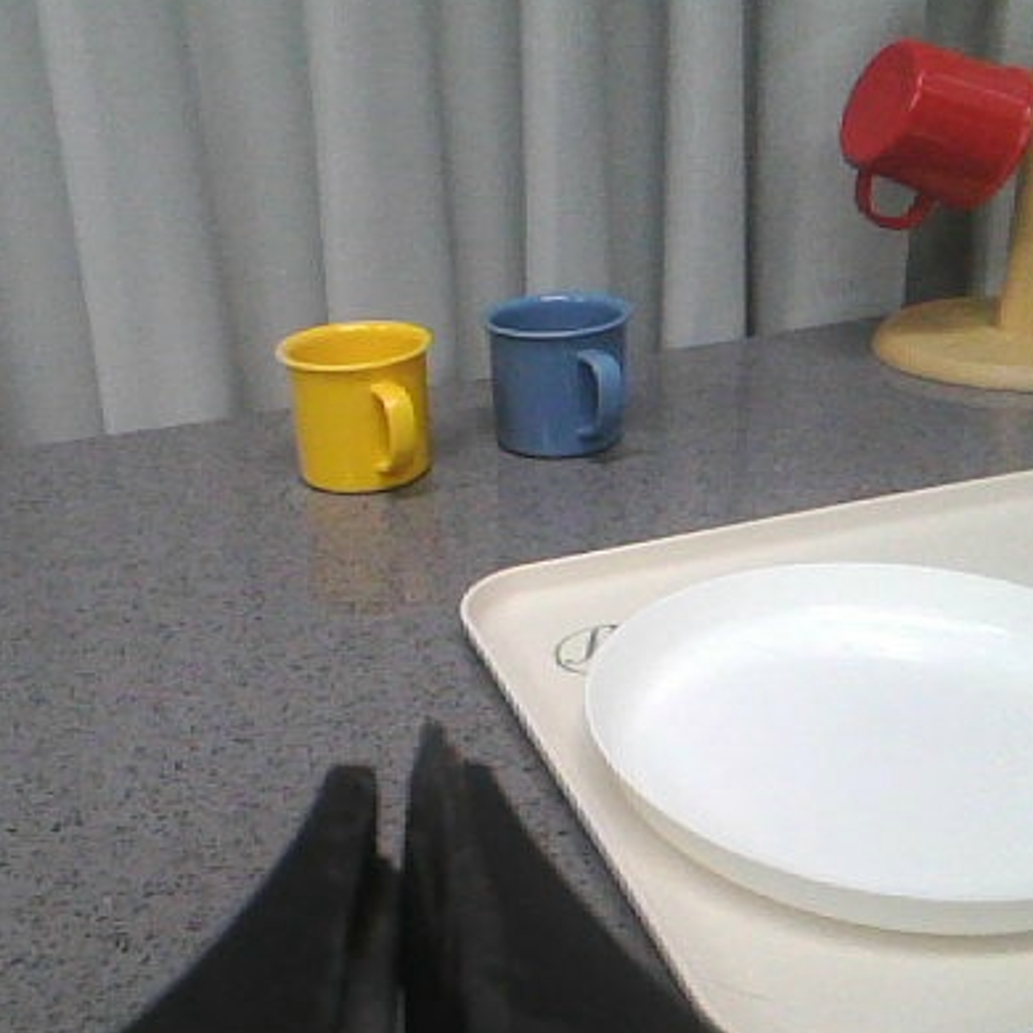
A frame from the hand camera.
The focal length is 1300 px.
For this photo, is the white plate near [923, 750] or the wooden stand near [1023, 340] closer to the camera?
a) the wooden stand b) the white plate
b
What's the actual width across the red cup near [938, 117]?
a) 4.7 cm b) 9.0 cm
b
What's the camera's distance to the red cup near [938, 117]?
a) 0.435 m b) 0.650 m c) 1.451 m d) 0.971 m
b
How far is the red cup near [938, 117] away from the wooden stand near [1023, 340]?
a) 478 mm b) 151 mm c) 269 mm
b
